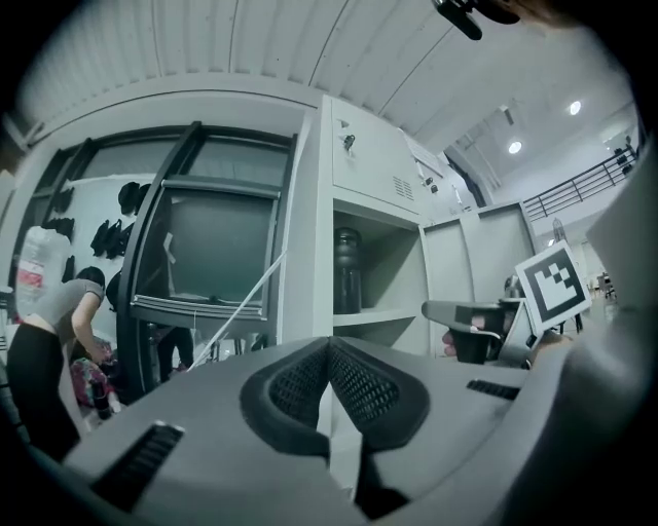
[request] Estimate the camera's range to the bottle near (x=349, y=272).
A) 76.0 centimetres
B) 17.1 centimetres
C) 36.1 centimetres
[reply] C) 36.1 centimetres
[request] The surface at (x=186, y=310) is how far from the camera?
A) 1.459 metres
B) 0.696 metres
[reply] B) 0.696 metres
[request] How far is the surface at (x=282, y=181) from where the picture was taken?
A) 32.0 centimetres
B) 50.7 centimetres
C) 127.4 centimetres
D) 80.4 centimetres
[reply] C) 127.4 centimetres
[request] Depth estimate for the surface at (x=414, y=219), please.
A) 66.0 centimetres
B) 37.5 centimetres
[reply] B) 37.5 centimetres
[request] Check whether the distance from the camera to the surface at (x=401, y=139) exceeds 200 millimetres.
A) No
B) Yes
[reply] B) Yes
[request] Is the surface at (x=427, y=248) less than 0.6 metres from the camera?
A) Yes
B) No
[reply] A) Yes
